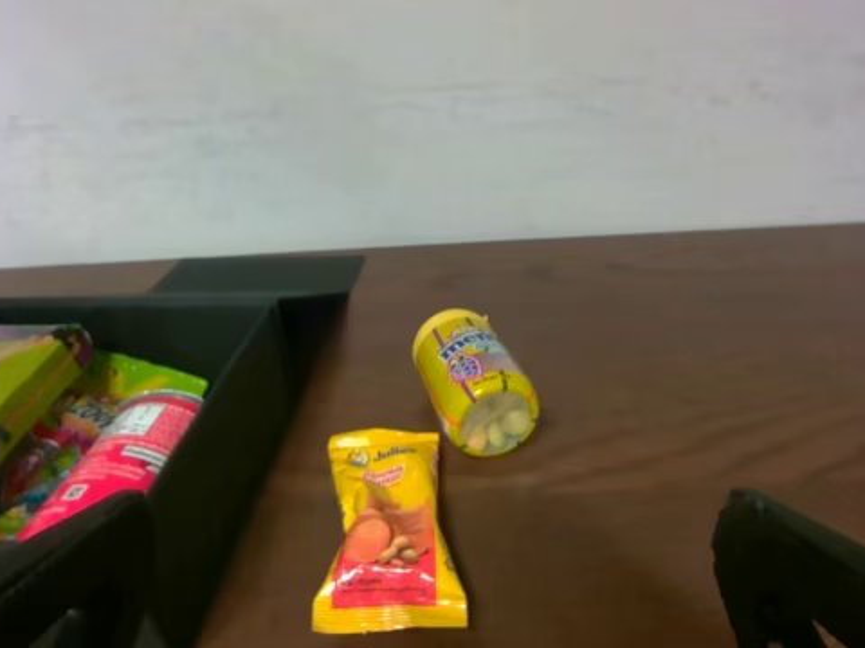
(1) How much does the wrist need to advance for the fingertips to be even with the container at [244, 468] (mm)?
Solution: Measured along the approach axis, the fingertips are short of the container at [244, 468] by 181 mm.
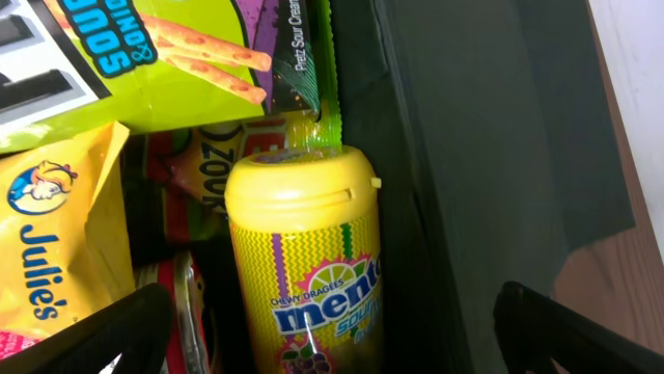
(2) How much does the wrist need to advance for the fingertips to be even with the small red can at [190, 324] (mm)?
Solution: Measured along the approach axis, the fingertips are short of the small red can at [190, 324] by 5 mm.
